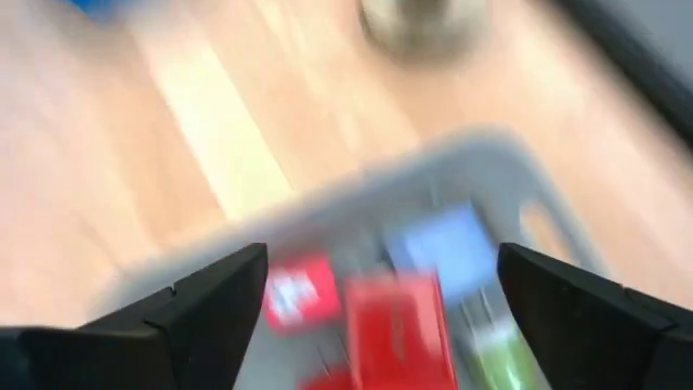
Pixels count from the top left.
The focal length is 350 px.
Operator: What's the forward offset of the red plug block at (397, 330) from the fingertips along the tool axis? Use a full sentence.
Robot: Along where the gripper points, the separation between its tips and the red plug block at (397, 330) is 3.4 cm.
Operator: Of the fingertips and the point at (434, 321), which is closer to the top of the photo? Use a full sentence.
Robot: The fingertips are nearer the top of the photo than the point at (434, 321).
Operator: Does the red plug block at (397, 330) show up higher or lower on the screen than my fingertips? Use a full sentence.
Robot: In the image, the red plug block at (397, 330) appears lower than the fingertips.
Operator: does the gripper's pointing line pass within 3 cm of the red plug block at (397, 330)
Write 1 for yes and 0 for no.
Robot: 0
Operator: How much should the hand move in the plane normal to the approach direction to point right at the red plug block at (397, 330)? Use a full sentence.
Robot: To line the gripper up with the red plug block at (397, 330) in its own frame, it should move 1.2 cm to the right and 5.9 cm down.
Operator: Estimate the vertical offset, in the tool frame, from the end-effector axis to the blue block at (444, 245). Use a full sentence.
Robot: In the gripper's frame, the vertical correction needed to align with the blue block at (444, 245) is 3.5 cm down.
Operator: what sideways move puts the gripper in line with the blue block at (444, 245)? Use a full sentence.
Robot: Taken left-right from the claw, the blue block at (444, 245) is located 4.1 cm to the right.
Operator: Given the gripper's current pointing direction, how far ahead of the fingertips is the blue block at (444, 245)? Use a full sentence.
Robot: The blue block at (444, 245) lies ahead of the gripper tips, along the gripper axis, by 7.2 cm.
